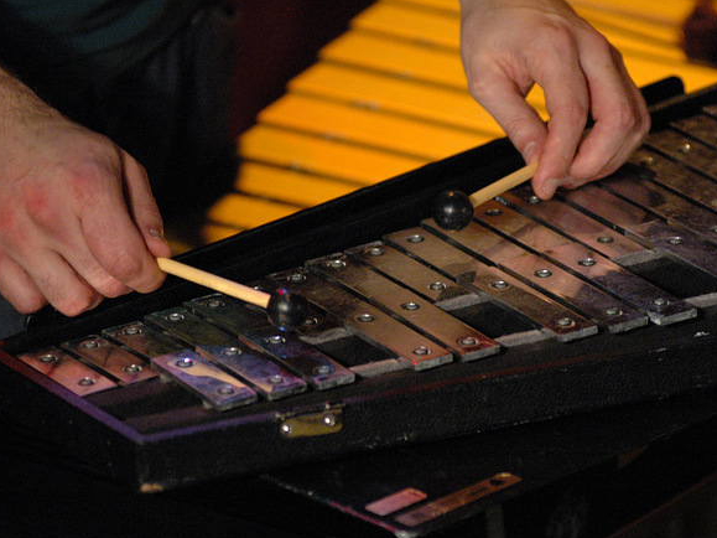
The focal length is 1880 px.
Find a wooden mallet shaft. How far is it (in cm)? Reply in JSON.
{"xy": [271, 303], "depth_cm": 103.1}
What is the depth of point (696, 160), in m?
1.257
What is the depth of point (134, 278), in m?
1.041
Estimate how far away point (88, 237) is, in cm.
103.2
